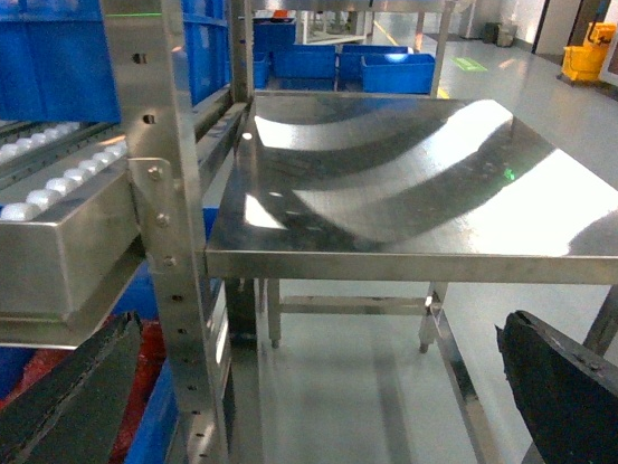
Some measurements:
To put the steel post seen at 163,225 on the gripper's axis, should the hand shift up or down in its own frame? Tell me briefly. Move the gripper down.
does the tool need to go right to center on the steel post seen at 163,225 No
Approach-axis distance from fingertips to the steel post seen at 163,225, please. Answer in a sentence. The forward distance from the fingertips along the approach axis to the steel post seen at 163,225 is 291 millimetres.
